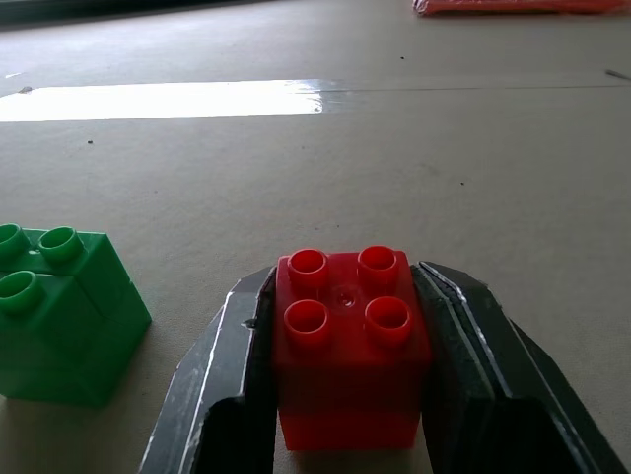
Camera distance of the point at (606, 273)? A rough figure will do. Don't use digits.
One hundred twenty-three millimetres
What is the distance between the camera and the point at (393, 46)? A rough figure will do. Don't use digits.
Two hundred ninety-eight millimetres
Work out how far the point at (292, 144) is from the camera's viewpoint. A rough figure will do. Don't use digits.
One hundred ninety-six millimetres
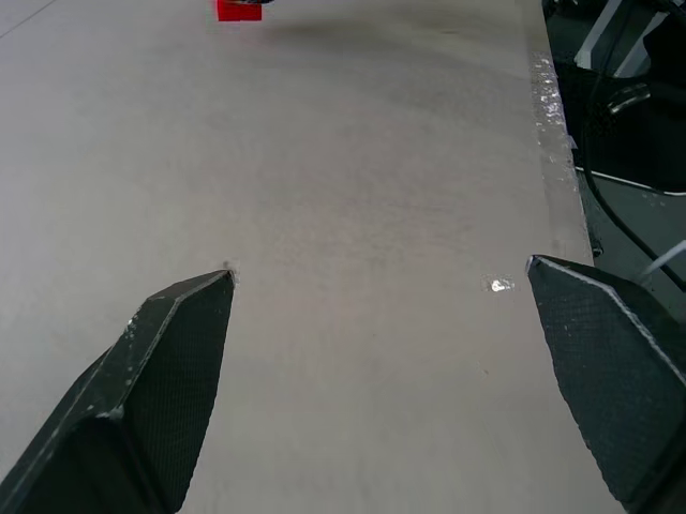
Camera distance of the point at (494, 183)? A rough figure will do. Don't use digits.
Two hundred forty millimetres
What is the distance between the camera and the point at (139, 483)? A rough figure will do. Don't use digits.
Sixty-one millimetres
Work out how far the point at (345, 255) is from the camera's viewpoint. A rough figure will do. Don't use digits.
Two hundred millimetres
